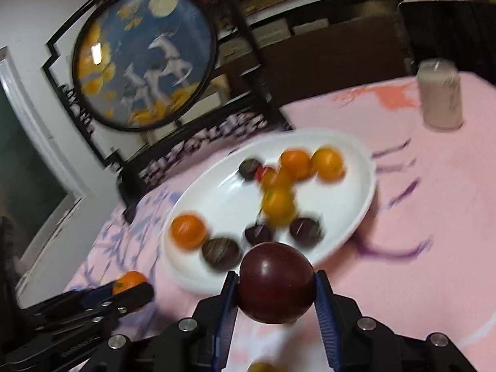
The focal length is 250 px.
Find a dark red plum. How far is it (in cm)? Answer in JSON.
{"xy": [277, 282], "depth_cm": 10.6}
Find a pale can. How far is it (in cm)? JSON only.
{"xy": [441, 99], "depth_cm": 24.4}
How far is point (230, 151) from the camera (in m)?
0.480
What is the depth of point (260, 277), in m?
0.107
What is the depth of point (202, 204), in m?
0.338
